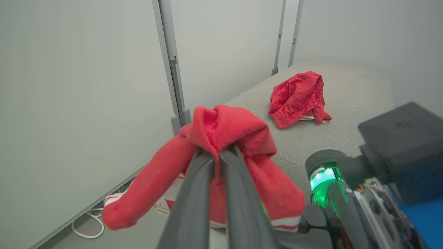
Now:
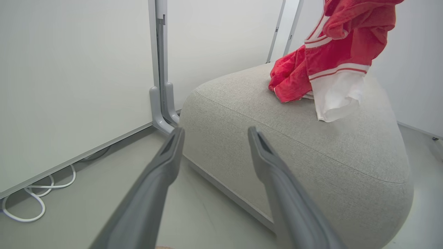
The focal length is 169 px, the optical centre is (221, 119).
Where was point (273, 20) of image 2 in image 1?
[274, 28]
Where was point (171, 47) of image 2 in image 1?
[184, 79]
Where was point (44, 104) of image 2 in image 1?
[95, 147]
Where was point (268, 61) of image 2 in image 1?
[274, 69]
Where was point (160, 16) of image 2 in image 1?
[172, 58]
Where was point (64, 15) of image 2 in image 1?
[101, 79]
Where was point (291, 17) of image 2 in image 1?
[292, 22]
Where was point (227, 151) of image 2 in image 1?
hidden
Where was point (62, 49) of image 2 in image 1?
[103, 104]
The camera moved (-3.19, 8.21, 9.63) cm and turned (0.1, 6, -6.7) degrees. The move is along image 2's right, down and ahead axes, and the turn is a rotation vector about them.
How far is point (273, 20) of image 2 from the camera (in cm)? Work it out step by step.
Match in image 1: (274, 28)
Lens distortion: small
Without the rotation = (274, 28) rotated by (-0.1, -6, 6.7) degrees = (265, 37)
Shift in y = 37 − 20 = 17 px
Pixels from centre = 37 − 119 = -82 px
Depth = (focal length × move down − pixels from centre × move ahead) / shift = (169 × 8.21 − (-82) × 9.63) / 17 = (1387.49 − (-789.66)) / 17 = 2177.15 / 17 = 128.1 cm
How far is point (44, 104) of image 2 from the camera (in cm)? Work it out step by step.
Match in image 1: (95, 147)
Lens distortion: too large to triangulate
Estimated depth ≈ 42.1 cm
